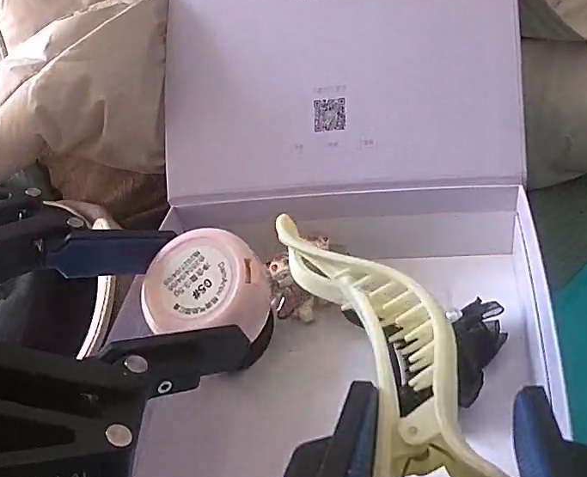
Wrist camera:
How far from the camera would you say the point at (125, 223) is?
16.3 inches or so.
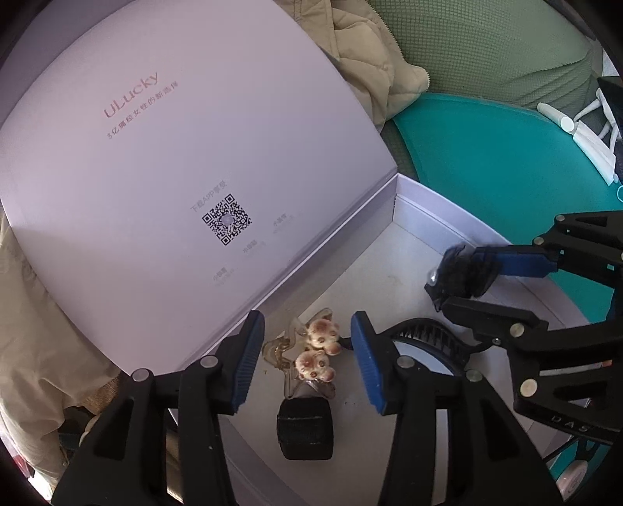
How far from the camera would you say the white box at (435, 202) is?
5.7 inches or so.
